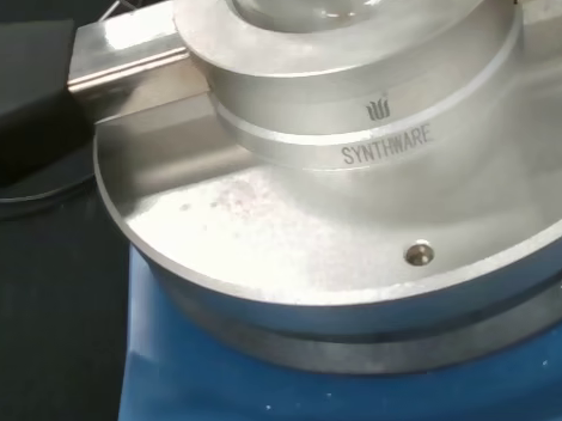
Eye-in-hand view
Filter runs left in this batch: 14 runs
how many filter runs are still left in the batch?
There are 14 runs left in the batch.
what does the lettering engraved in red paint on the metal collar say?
The lettering isn't red, it's plain grey marking that reads SYNTHWARE.
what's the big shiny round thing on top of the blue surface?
A round metal fixture with a raised collar
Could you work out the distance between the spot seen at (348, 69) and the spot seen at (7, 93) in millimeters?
79
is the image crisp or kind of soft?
A bit soft and grainy
